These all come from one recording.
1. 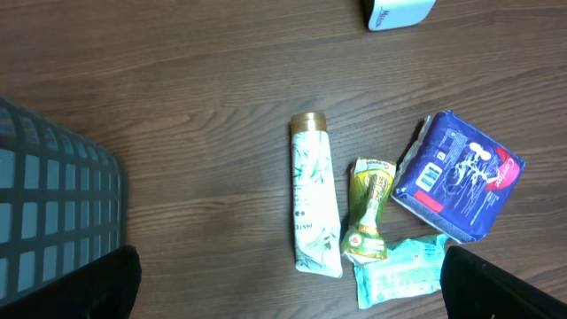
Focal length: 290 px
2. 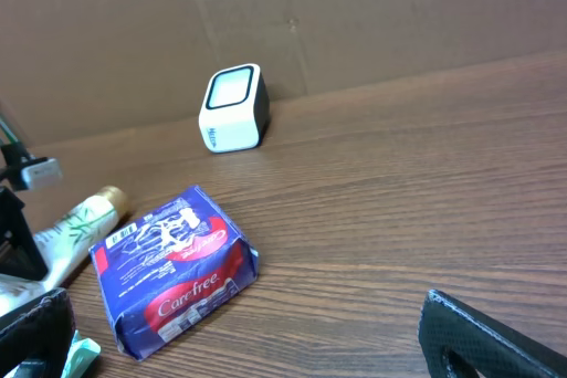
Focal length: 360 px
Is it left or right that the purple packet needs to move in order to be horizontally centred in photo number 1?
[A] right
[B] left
[B] left
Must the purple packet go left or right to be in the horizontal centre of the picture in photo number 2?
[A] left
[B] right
[B] right
